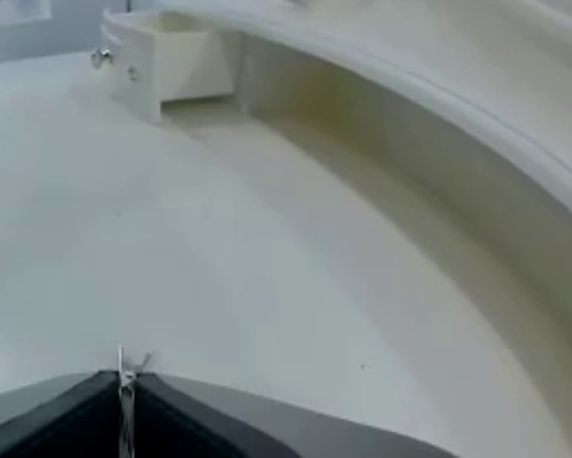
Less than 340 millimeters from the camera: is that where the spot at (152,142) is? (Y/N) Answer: Y.
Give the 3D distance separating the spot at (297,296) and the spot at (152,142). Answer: About 157 millimeters.
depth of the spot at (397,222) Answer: About 240 millimeters.
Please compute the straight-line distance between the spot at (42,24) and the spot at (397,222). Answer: About 1044 millimeters.
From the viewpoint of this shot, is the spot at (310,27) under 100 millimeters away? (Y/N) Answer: N.
